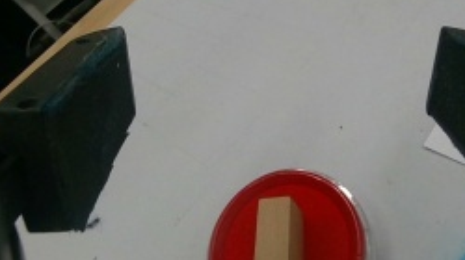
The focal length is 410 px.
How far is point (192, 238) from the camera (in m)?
0.224
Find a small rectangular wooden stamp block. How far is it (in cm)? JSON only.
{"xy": [279, 244], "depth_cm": 16.5}
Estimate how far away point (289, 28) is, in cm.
30.5
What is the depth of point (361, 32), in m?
0.274
